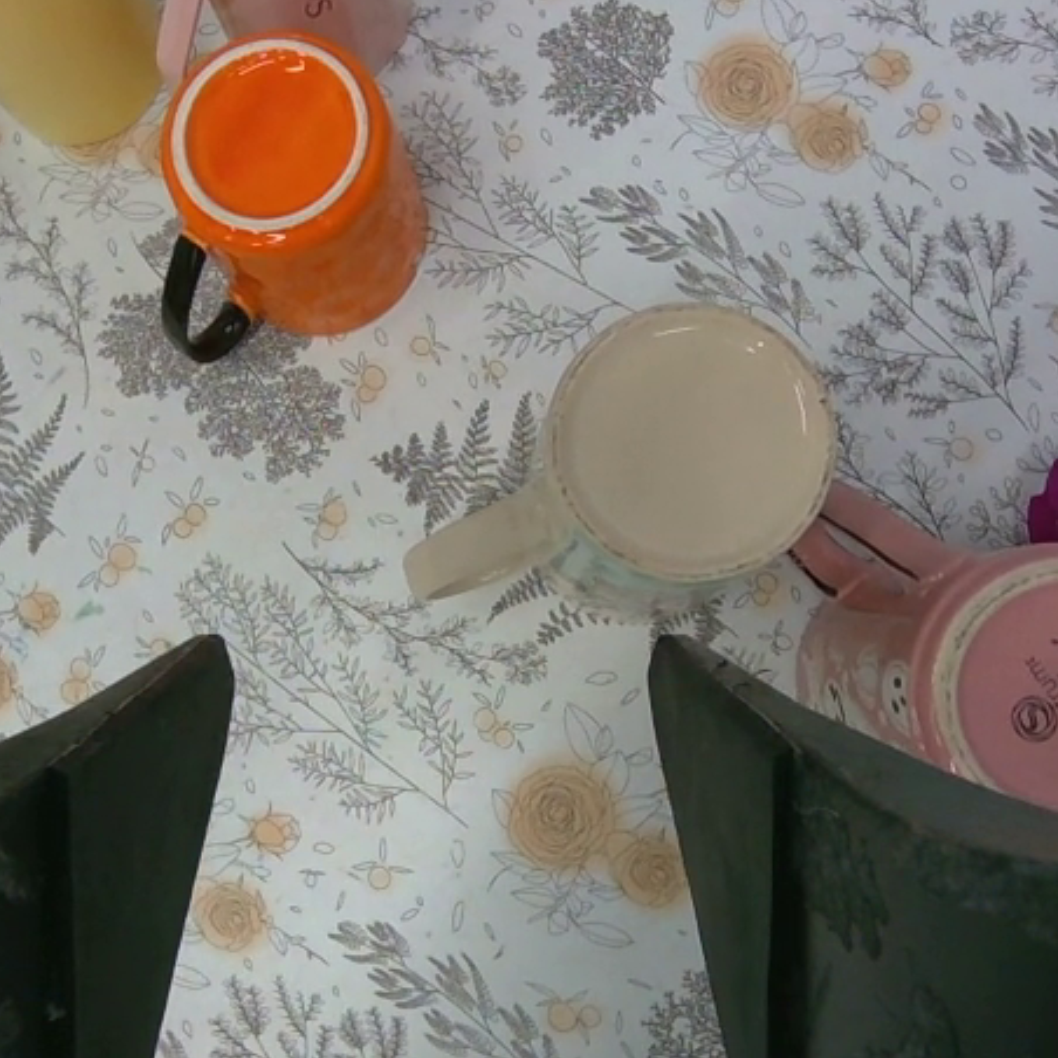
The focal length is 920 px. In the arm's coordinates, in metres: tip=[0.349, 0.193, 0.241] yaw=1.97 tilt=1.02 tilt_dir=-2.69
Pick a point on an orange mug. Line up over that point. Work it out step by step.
Orange mug: at (286, 169)
Spot straight below the gripper: (498, 674)
Gap right in the picture ~ -0.064 m
Gap up in the picture ~ 0.172 m
Picture right, in the arm's axes = (cos(yaw), sin(yaw)) = (cos(1.97), sin(1.97)) = (-0.389, 0.921)
Picture up, in the arm's axes = (-sin(yaw), cos(yaw)) = (-0.921, -0.389)
Move = gap right * picture right + gap up * picture up = -0.064 * (-0.389, 0.921) + 0.172 * (-0.921, -0.389) = (-0.134, -0.126) m
Goal = tip + move = (0.349, 0.193) + (-0.134, -0.126) = (0.215, 0.067) m
Distance to move = sqrt((-0.134)**2 + (-0.126)**2) = 0.184 m
Lined up already (within 0.02 m)? 0.184 >= 0.02, so no
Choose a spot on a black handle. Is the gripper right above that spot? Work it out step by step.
Black handle: at (230, 328)
Spot straight below the gripper: (498, 674)
Gap right in the picture ~ -0.106 m
Gap up in the picture ~ 0.142 m
Picture right, in the arm's axes = (cos(yaw), sin(yaw)) = (cos(1.97), sin(1.97)) = (-0.389, 0.921)
Picture up, in the arm's axes = (-sin(yaw), cos(yaw)) = (-0.921, -0.389)
Move = gap right * picture right + gap up * picture up = -0.106 * (-0.389, 0.921) + 0.142 * (-0.921, -0.389) = (-0.090, -0.153) m
Goal = tip + move = (0.349, 0.193) + (-0.090, -0.153) = (0.259, 0.040) m
Distance to move = sqrt((-0.090)**2 + (-0.153)**2) = 0.178 m
Lined up (within 0.02 m)? 0.178 >= 0.02, so no
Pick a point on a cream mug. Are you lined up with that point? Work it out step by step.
Cream mug: at (57, 43)
Spot straight below the gripper: (498, 674)
Gap right in the picture ~ -0.164 m
Gap up in the picture ~ 0.245 m
Picture right, in the arm's axes = (cos(yaw), sin(yaw)) = (cos(1.97), sin(1.97)) = (-0.389, 0.921)
Picture up, in the arm's axes = (-sin(yaw), cos(yaw)) = (-0.921, -0.389)
Move = gap right * picture right + gap up * picture up = -0.164 * (-0.389, 0.921) + 0.245 * (-0.921, -0.389) = (-0.162, -0.246) m
Goal = tip + move = (0.349, 0.193) + (-0.162, -0.246) = (0.187, -0.053) m
Distance to move = sqrt((-0.162)**2 + (-0.246)**2) = 0.295 m
Lined up (within 0.02 m)? 0.295 >= 0.02, so no
